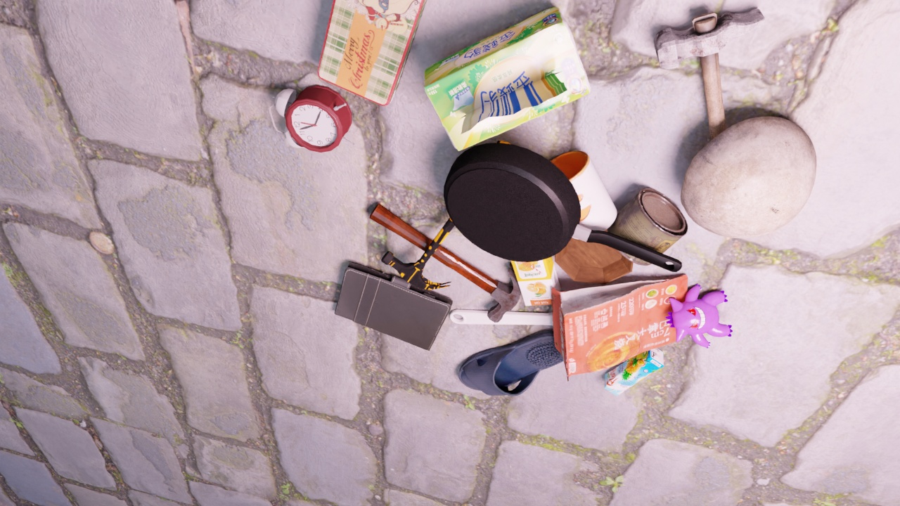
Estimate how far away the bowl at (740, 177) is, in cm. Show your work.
Opposite edges: (684, 177), (815, 177)
Actual span ≈ 17.2 cm
Span in pixels = 815 - 684 = 131 px
Focal length ≈ 650 px
Depth = focal length * actual span / span in pixels = 650 * 17.2 / 131 = 85.3 cm
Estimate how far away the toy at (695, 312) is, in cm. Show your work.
Opposite edges: (671, 326), (731, 327)
Actual span ≈ 9.8 cm
Span in pixels = sqrt((731 - 671)^2 + (327 - 326)^2) = 60 px
Depth = focal length * actual span / span in pixels = 650 * 9.8 / 60 = 106.2 cm
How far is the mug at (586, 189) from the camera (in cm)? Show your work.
Opposite edges: (569, 151), (606, 231)
Actual span ≈ 12.9 cm
Span in pixels = sqrt((606 - 569)^2 + (231 - 151)^2) = 88 px
Depth = focal length * actual span / span in pixels = 650 * 12.9 / 88 = 95.3 cm
